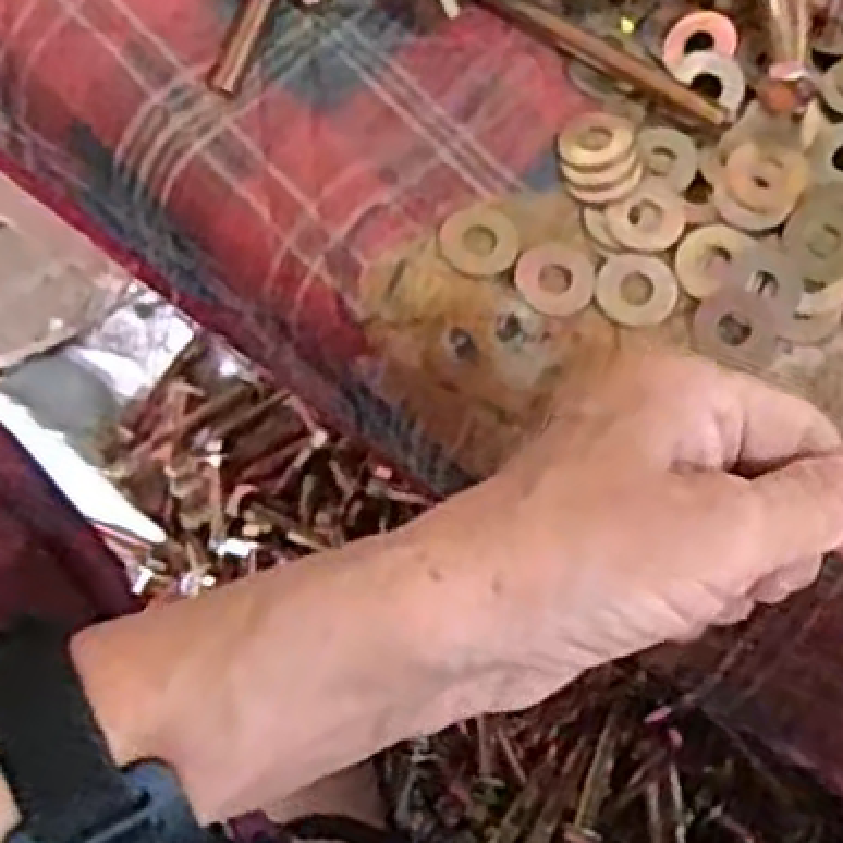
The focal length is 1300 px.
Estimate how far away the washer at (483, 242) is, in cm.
40.9
